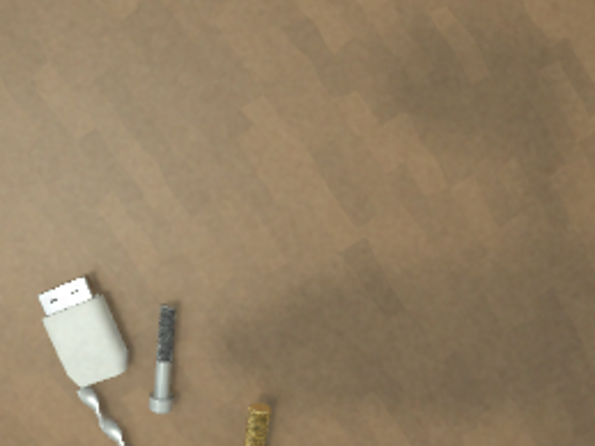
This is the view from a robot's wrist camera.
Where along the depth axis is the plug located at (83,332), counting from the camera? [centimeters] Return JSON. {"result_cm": 19.1}
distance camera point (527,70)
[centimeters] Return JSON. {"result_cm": 19.7}
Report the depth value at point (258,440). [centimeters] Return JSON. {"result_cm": 19.5}
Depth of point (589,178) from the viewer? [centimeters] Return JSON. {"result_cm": 20.2}
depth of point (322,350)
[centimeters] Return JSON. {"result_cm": 20.6}
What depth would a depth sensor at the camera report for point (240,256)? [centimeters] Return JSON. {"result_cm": 20.0}
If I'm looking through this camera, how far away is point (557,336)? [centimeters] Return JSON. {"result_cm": 20.9}
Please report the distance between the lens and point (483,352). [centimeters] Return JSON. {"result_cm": 20.8}
